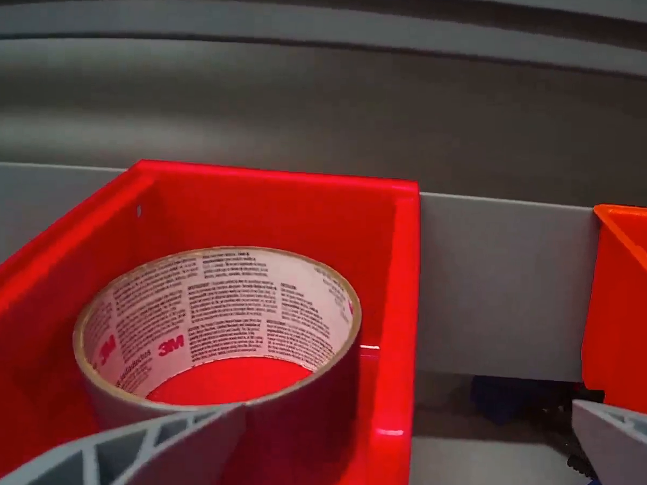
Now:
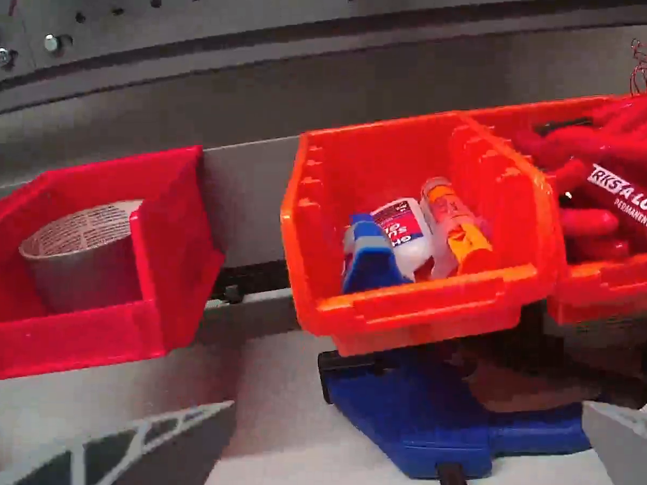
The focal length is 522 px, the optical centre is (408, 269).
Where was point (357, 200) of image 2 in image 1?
hidden
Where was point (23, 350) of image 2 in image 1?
out of view
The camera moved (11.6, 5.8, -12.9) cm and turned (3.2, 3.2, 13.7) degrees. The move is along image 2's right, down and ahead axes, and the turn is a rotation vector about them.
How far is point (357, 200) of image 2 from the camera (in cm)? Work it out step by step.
In image 1: hidden, so can't triangulate
Depth: about 34.2 cm
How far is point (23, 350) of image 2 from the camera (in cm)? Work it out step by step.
In image 1: out of view, so can't triangulate
Depth: about 22.0 cm
